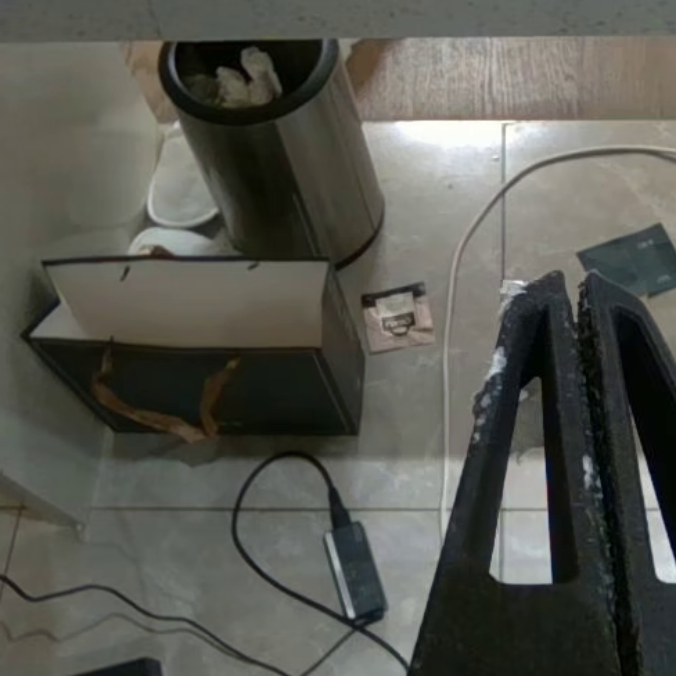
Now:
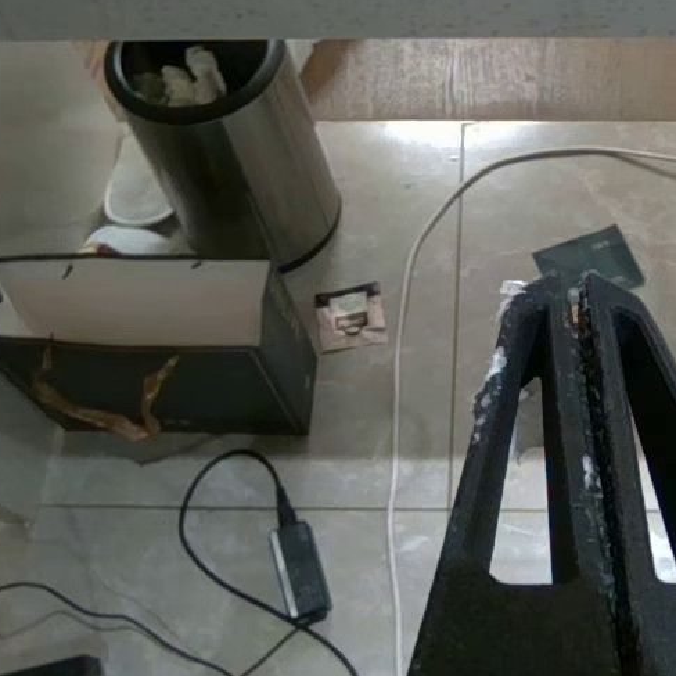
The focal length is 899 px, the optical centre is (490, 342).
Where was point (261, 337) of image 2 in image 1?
[321, 338]
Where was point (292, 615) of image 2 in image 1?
[349, 616]
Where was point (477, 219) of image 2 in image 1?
[520, 219]
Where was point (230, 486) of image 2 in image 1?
[282, 488]
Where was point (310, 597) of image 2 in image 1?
[367, 598]
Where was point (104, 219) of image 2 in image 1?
[148, 221]
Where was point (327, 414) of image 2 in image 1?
[377, 415]
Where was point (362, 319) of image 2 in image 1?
[409, 319]
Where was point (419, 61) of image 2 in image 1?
[457, 61]
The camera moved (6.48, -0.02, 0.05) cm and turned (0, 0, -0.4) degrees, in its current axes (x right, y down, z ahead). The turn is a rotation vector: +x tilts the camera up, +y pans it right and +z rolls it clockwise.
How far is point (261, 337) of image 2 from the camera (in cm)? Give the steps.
In image 1: (321, 338)
Lens distortion: small
With the camera's turn undone = (321, 338) rotated by (0, 0, 0.4) degrees = (321, 337)
Shift in x = 321 - 261 = 60 px
Pixels from centre = 321 - 490 = -169 px
Depth = (focal length × move right - pixels from centre × move ahead) / shift = (899 × 6.48 - (-169) × 0.05) / 60 = (5825.52 - (-8.45)) / 60 = 5833.97 / 60 = 97.2 cm
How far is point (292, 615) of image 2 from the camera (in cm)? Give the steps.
In image 1: (349, 616)
Lens distortion: small
With the camera's turn undone = (349, 616) rotated by (0, 0, 0.4) degrees = (347, 615)
Shift in x = 347 - 292 = 55 px
Pixels from centre = 347 - 490 = -143 px
Depth = (focal length × move right - pixels from centre × move ahead) / shift = (899 × 6.48 - (-143) × 0.05) / 55 = (5825.52 - (-7.15)) / 55 = 5832.67 / 55 = 106.0 cm
